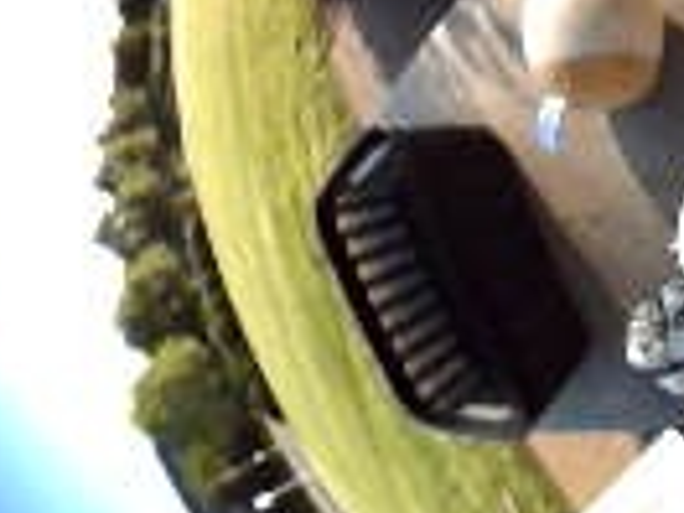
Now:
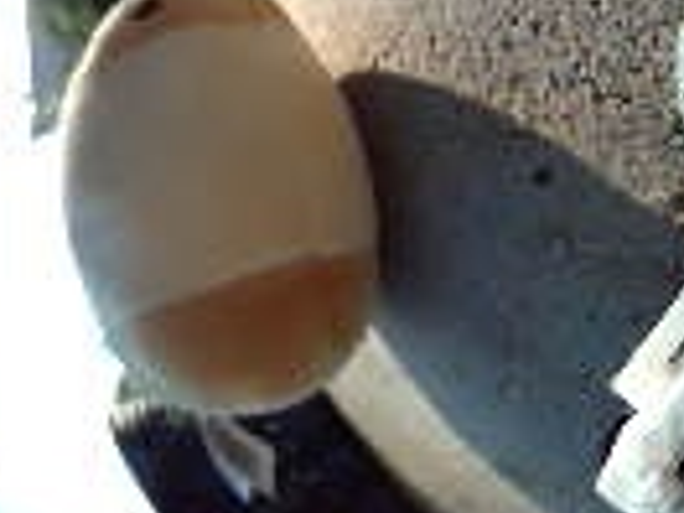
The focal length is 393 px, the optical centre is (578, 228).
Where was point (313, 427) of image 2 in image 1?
[502, 175]
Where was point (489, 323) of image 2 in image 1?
[673, 107]
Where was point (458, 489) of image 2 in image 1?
[596, 209]
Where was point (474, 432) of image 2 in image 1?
[635, 162]
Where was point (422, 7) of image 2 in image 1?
out of view
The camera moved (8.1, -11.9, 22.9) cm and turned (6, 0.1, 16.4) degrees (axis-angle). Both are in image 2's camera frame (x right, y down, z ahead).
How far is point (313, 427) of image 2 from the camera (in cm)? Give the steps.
Same point in image 1: (502, 175)
Lens distortion: too large to triangulate
Depth by eye ≈ 21.0 cm
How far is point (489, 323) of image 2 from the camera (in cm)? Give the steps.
Same point in image 1: (673, 107)
Lens distortion: small
Without the rotation = (673, 107) rotated by (-6, -0.1, -16.4) degrees = (638, 129)
Disparity in y = 129 - 323 = -194 px
Pixels from centre = 129 - 228 = -99 px
Depth = (focal length × move down - pixels from centre × move ahead) / disparity = (393 × (-11.9) - (-99) × 22.9) / (-194) = (-4676.7 - (-2267.1)) / (-194) = -2409.6 / (-194) = 12.4 cm
